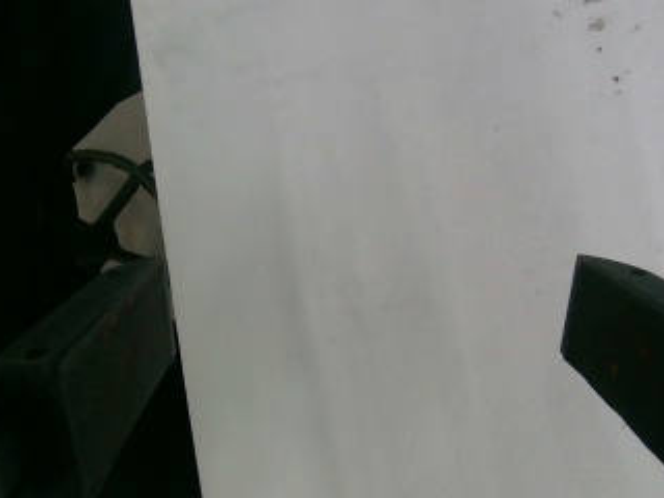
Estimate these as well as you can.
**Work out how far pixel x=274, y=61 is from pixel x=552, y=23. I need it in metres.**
0.112 metres

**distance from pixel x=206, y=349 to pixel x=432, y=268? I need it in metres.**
0.096 metres

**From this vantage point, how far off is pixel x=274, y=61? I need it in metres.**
0.184 metres

